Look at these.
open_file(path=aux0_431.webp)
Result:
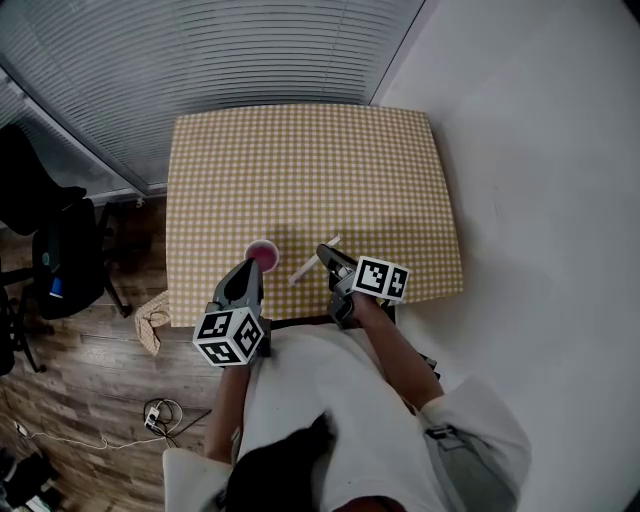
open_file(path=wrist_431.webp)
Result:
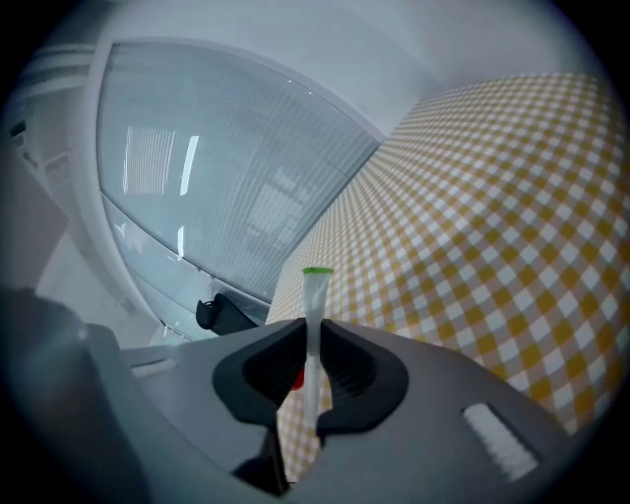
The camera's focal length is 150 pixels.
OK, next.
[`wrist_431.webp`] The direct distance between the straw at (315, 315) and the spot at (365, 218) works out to 7.8 inches.
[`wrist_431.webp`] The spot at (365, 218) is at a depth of 9.7 inches.
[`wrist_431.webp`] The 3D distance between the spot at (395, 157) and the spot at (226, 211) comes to 25.1 inches.
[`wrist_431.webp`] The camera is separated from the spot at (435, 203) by 5.1 inches.
